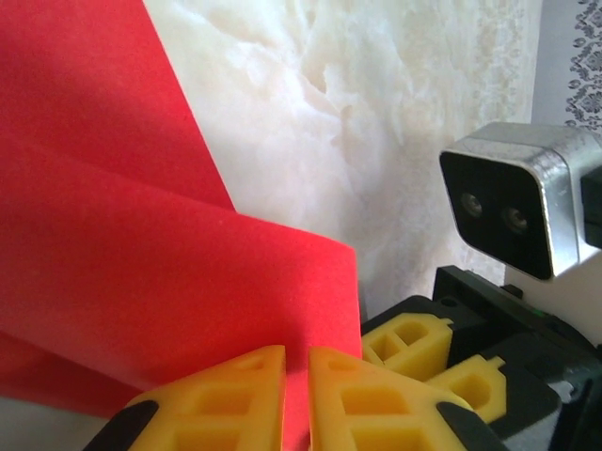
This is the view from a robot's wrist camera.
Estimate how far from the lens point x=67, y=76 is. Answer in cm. 6.3
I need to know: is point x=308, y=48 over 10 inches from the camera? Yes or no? no
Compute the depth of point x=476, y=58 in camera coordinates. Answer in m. 0.271
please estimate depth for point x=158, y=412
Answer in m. 0.061
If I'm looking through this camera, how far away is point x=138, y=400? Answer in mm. 65
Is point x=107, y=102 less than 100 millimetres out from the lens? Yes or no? yes
